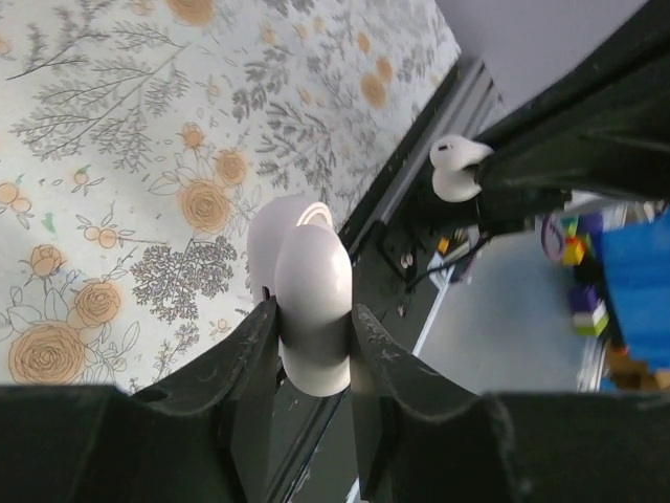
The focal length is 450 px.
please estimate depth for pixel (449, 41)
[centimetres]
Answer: ~64.3 centimetres
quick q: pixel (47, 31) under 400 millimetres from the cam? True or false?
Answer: true
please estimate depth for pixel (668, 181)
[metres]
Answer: ~0.167 metres
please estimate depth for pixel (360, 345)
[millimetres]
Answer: ~106 millimetres
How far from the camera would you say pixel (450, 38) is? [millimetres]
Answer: ~647 millimetres
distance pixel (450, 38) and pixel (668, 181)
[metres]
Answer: ~0.556 metres
